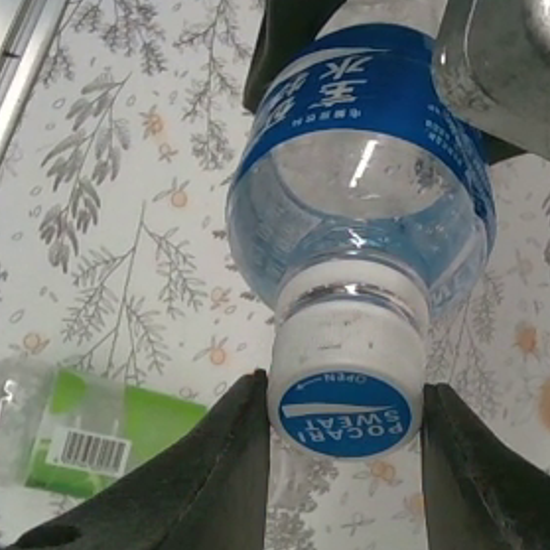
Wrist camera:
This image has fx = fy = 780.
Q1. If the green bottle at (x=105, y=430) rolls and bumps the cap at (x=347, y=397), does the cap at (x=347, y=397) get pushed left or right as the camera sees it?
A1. right

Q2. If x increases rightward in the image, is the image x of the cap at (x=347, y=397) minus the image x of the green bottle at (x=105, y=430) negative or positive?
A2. positive

